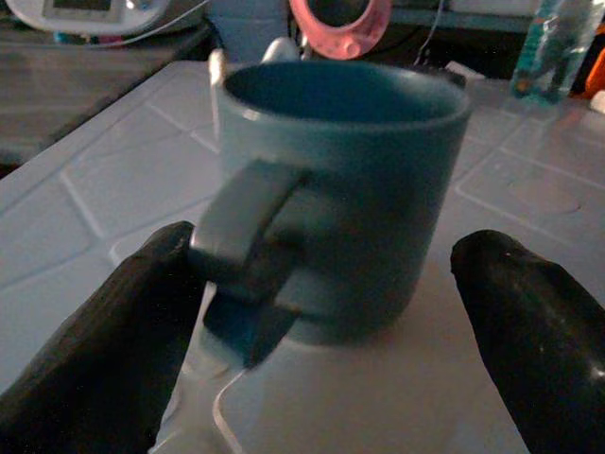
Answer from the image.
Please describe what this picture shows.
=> The picture shows a blue-green mug with its handle facing the camera, standing on a pale surface between two dark gripper fingers, with various blurred items in the background.
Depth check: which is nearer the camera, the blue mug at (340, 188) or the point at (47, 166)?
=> The blue mug at (340, 188)
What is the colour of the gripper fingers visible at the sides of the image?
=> The gripper fingers are black.
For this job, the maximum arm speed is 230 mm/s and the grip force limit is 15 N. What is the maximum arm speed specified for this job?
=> The maximum arm speed is 230 mm/s.
